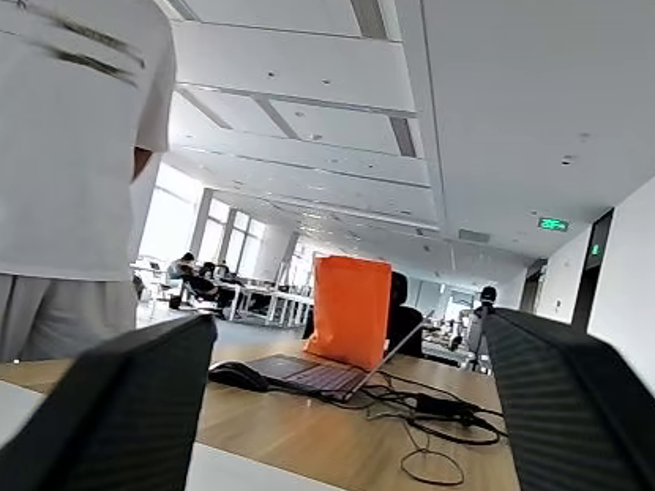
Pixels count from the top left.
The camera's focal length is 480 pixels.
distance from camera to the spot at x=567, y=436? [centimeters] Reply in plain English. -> Estimated at 6.5 cm.
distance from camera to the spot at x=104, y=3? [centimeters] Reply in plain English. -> Estimated at 93.9 cm.
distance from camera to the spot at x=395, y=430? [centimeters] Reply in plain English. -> Estimated at 65.0 cm.
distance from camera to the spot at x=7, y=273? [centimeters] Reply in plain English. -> Estimated at 90.0 cm.
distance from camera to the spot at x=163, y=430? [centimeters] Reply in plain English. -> Estimated at 7.9 cm.
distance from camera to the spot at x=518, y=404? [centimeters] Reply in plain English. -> Estimated at 8.1 cm.
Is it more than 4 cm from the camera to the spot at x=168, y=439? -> yep
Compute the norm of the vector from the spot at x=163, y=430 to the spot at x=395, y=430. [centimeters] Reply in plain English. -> Best guess: 62.6 cm.
